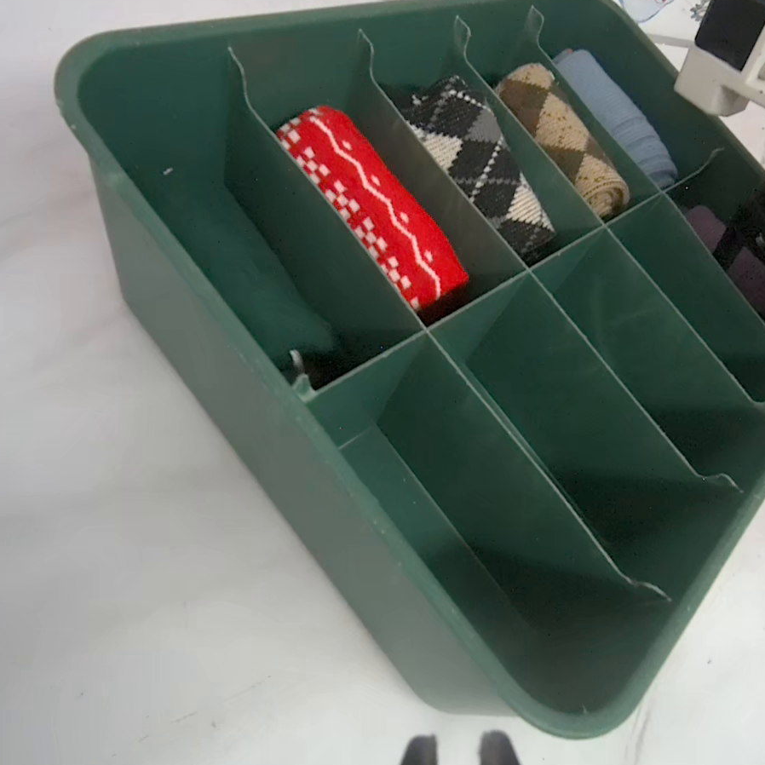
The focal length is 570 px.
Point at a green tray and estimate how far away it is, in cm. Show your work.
Position in the image: (523, 469)
Opposite edges: (278, 14), (706, 590)
Size in the image = √((706 − 278)² + (590 − 14)²) = 718 px
Actual size ≈ 23.7 cm
Distance = focal length × actual size ÷ size in the image = 570 × 23.7 ÷ 718 = 18.8 cm
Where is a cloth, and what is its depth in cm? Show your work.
Position in the image: (324, 143)
Opposite edges: (302, 113), (446, 294)
Size in the image = √((446 − 302)² + (294 − 113)²) = 231 px
Actual size ≈ 8.8 cm
Distance = focal length × actual size ÷ size in the image = 570 × 8.8 ÷ 231 = 21.7 cm
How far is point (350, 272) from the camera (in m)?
0.213
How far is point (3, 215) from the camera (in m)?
0.224
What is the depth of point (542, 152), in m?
0.259
